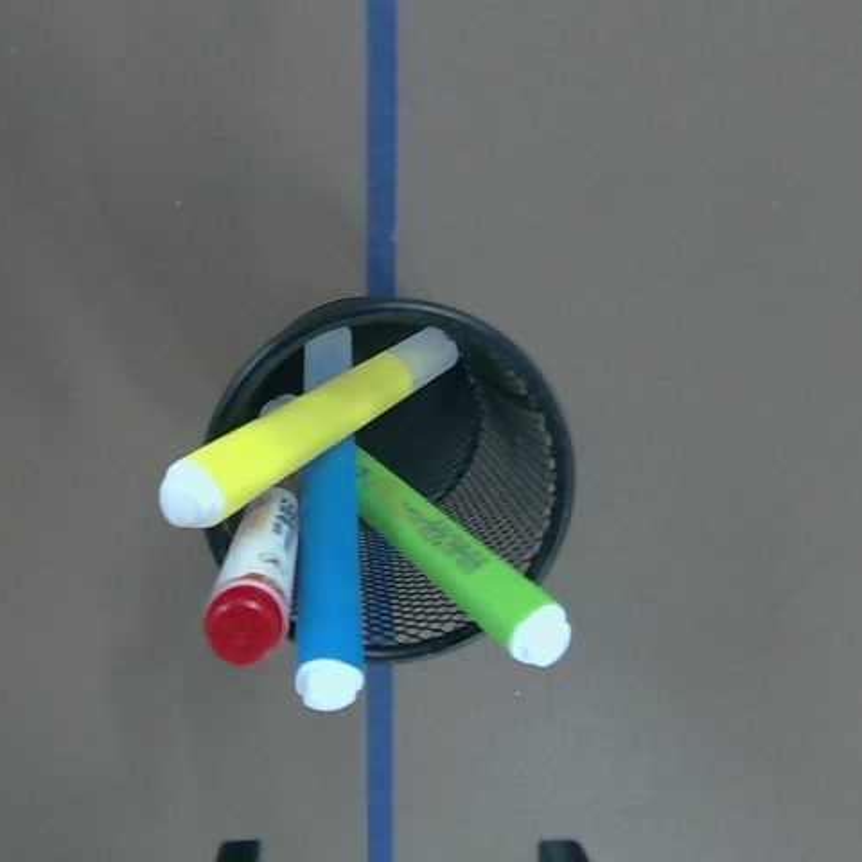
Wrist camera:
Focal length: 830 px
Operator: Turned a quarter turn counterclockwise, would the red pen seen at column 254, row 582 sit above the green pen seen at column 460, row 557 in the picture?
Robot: no
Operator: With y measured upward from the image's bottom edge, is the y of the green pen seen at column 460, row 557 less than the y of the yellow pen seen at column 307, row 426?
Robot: yes
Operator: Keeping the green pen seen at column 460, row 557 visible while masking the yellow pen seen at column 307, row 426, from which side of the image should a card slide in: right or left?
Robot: left
